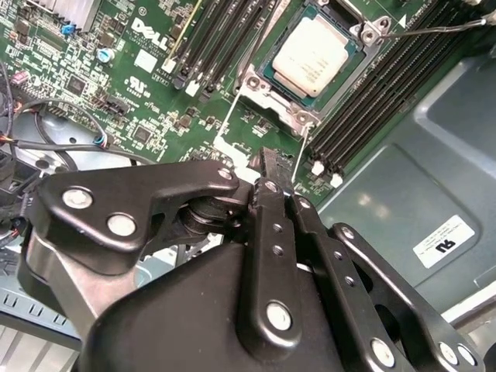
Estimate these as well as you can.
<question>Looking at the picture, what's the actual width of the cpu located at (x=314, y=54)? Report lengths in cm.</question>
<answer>4.3 centimetres</answer>
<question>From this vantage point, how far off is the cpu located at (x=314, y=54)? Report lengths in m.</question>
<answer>0.210 metres</answer>
